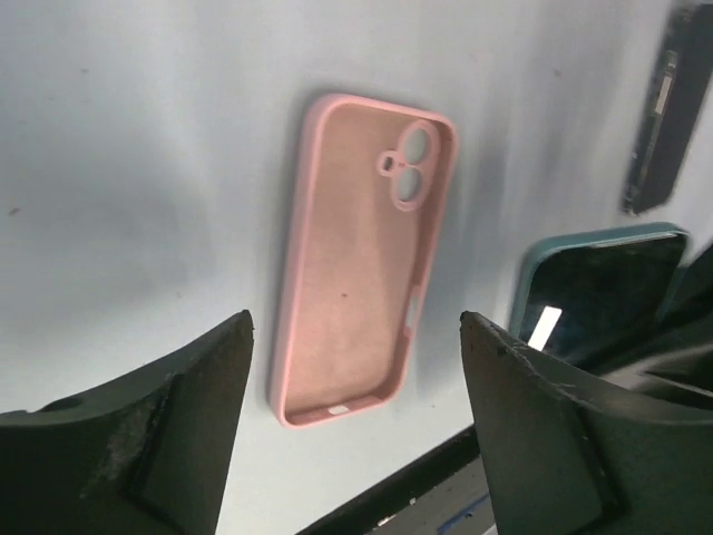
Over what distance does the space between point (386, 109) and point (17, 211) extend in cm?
13.2

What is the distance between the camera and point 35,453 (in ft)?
0.164

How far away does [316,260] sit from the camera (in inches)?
7.57

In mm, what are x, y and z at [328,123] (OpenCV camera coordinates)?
(-13, -58, 171)

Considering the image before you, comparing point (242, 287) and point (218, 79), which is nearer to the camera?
point (218, 79)

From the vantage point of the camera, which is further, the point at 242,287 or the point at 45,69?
the point at 242,287

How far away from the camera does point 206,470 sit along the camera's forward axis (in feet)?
0.338

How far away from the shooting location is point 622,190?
33.7 centimetres

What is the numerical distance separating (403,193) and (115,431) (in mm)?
165

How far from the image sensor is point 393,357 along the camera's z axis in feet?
0.813

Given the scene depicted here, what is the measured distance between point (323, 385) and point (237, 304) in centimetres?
7.1

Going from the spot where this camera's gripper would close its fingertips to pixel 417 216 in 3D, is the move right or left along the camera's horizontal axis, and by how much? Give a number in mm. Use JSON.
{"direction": "right", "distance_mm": 30}

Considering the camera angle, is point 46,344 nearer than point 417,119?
Yes

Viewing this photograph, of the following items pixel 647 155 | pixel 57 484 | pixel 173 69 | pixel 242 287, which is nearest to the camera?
pixel 57 484

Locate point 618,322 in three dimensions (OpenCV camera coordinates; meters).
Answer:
(0.122, 0.024, 0.204)

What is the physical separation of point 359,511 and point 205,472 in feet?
0.742

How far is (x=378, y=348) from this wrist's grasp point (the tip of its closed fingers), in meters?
0.092

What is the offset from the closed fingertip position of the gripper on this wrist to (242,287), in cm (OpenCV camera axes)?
(-4.6, -1.1, 2.6)

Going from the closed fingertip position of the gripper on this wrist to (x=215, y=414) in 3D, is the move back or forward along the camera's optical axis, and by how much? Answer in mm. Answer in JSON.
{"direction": "back", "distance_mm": 40}

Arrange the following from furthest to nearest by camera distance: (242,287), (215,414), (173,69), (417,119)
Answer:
(417,119) > (242,287) > (173,69) > (215,414)

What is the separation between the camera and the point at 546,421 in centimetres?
8.0

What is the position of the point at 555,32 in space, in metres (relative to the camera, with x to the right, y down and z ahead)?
(0.103, -0.126, 0.228)

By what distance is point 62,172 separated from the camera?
12.7cm

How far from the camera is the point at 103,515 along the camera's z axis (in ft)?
0.219

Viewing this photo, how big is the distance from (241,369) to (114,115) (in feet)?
0.281

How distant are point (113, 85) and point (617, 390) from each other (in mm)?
150

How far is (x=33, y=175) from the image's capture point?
0.404ft
